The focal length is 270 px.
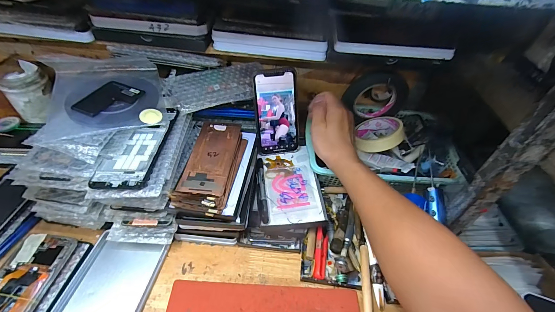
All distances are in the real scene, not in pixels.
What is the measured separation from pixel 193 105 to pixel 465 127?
65.5cm

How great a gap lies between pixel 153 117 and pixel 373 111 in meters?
0.417

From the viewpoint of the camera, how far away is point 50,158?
351 mm

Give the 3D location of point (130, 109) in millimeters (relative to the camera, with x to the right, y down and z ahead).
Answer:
(-210, -66, 391)

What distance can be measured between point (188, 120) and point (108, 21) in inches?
7.05

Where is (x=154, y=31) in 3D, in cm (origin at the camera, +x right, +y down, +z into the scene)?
(-18.3, -18.5, 40.8)

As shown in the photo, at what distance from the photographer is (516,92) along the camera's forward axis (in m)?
0.369

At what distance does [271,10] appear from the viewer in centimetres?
44.2

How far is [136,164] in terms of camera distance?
0.359m

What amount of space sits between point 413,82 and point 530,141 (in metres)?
0.264

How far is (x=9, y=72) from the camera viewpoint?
501mm

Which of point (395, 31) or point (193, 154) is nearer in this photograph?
point (193, 154)

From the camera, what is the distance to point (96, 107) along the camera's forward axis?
1.265 feet

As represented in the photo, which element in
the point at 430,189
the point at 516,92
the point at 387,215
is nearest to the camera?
the point at 387,215

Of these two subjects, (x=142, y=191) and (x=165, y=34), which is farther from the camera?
(x=165, y=34)

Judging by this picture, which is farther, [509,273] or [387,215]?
[509,273]

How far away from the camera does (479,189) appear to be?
0.358 metres

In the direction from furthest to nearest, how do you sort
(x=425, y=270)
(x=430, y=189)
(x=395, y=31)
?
(x=395, y=31)
(x=430, y=189)
(x=425, y=270)

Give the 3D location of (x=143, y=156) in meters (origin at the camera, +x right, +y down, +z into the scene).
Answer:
(-0.182, 0.000, 0.370)

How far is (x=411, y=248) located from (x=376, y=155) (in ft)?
0.863

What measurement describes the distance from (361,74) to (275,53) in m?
0.184

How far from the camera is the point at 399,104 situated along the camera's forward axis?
545 millimetres

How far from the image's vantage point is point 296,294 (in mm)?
377
